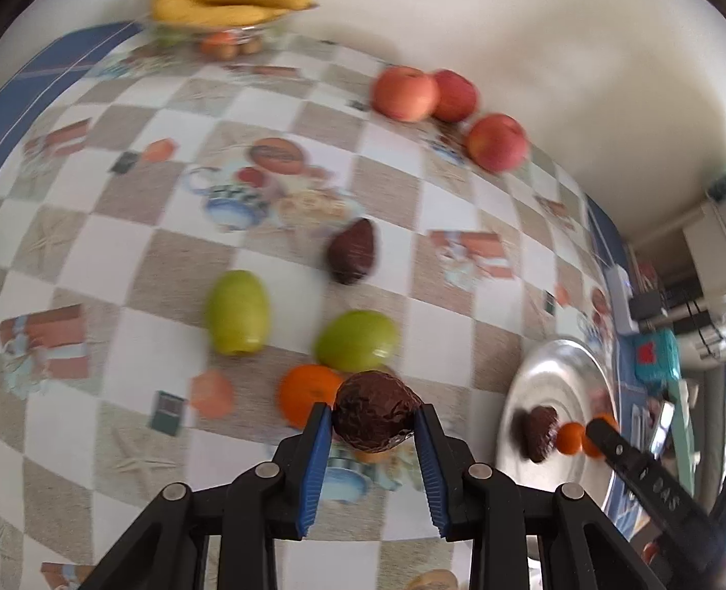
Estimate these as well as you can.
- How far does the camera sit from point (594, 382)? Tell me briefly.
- 275 mm or so.
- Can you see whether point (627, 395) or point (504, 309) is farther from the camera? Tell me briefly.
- It's point (627, 395).
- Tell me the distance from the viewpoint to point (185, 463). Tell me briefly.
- I'd say 140 mm.
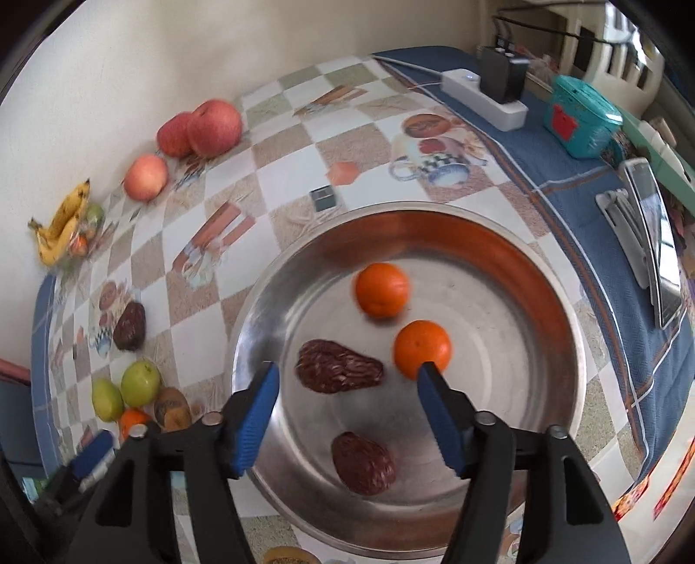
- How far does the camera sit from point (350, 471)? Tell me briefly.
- 127 mm or so.
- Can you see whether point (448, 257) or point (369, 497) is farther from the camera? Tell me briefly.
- It's point (448, 257).
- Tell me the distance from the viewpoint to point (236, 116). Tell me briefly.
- I'd say 247 mm.
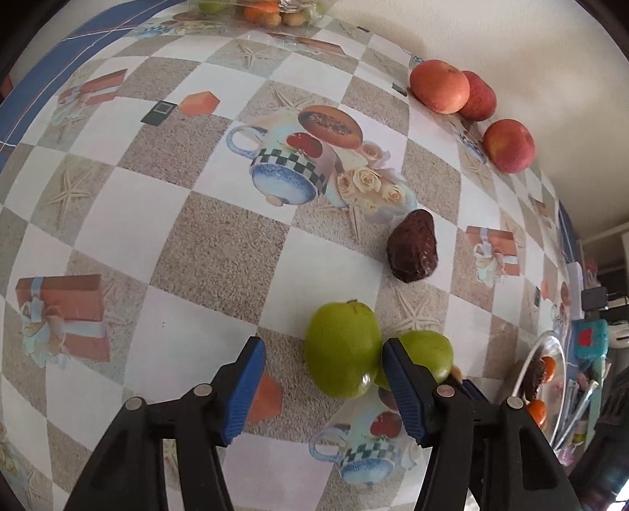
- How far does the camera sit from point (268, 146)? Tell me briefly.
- 152 mm or so.
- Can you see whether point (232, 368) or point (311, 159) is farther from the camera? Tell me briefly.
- It's point (311, 159).
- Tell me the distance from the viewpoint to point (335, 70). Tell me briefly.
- I'd say 195 mm.
